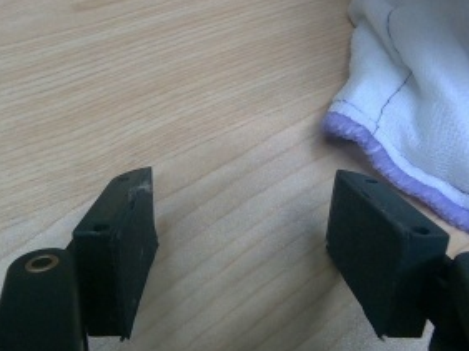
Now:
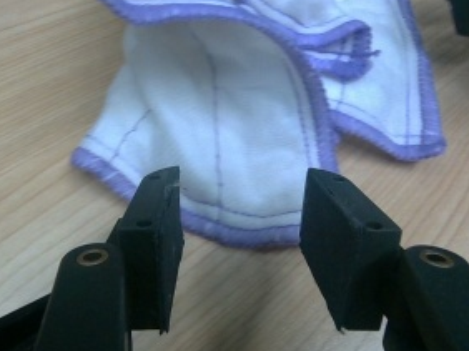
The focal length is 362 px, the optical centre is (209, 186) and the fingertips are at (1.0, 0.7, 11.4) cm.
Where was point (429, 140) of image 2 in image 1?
out of view
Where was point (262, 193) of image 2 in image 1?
out of view
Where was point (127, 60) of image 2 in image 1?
[372, 25]
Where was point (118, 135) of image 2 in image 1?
[377, 106]
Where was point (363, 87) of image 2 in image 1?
out of view
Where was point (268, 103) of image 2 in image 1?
out of view
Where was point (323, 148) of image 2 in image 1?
out of view
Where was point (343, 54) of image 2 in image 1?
out of view
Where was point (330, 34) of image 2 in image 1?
out of view
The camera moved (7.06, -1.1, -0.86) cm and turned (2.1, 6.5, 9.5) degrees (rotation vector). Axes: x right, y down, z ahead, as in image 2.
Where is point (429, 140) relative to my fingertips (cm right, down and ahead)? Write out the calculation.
In image 1: out of view, so can't triangulate
Depth: about 14.1 cm
Right of the camera = (x - centre x) * depth / focal length = (429 - 209) * 14.1 / 362 = 8.6 cm
Down from the camera = (y - centre y) * depth / focal length = (140 - 186) * 14.1 / 362 = -1.8 cm
Offset = (right, down, depth) - fingertips = (8.6, -1.8, 14.1) - (1.0, 0.7, 11.4) = (7.6, -2.5, 2.7) cm
Is that point where the fingertips would close? no
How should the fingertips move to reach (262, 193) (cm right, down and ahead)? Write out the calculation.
In image 1: out of view, so can't triangulate
Depth: about 12.7 cm
Right of the camera = (x - centre x) * depth / focal length = (262 - 209) * 12.7 / 362 = 1.9 cm
Down from the camera = (y - centre y) * depth / focal length = (193 - 186) * 12.7 / 362 = 0.2 cm
Offset = (right, down, depth) - fingertips = (1.9, 0.2, 12.7) - (1.0, 0.7, 11.4) = (0.9, -0.5, 1.3) cm
Is that point where the fingertips would close? maybe
